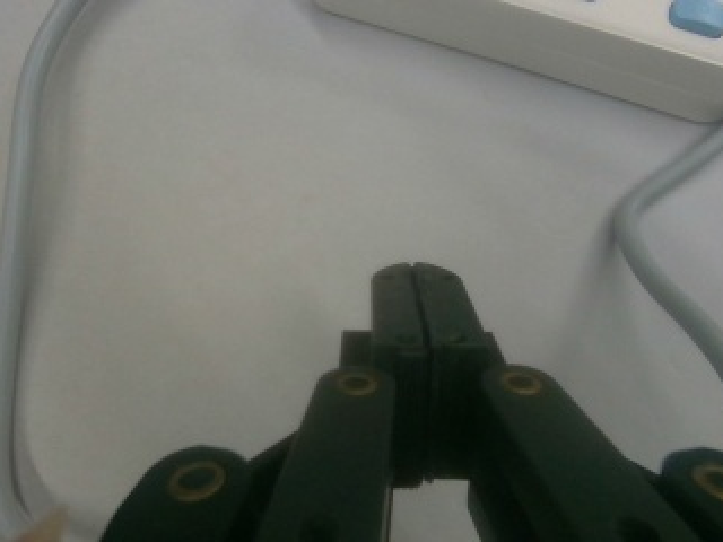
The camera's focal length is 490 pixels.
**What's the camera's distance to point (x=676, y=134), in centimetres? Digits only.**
18.1

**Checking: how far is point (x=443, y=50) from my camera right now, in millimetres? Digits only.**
187

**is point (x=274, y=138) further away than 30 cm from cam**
No.

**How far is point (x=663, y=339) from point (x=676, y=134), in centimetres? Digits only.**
7.9

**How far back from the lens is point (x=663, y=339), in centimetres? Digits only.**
16.2

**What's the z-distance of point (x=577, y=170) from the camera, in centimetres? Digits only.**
17.6

